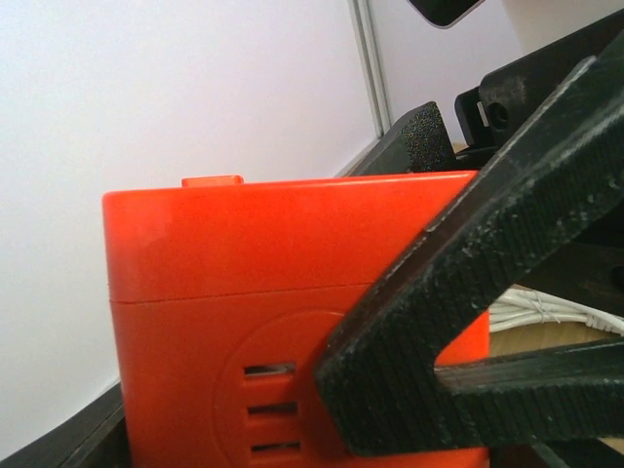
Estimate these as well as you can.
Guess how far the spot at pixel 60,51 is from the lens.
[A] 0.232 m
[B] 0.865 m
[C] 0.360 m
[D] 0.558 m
C
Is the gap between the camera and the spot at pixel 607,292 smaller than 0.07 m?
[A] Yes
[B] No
B
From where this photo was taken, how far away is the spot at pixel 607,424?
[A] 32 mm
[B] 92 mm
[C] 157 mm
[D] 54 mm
D
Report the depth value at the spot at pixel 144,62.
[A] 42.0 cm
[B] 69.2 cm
A
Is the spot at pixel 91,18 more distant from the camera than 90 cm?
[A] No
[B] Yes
A
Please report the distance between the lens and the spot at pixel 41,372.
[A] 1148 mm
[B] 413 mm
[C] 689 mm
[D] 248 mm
B
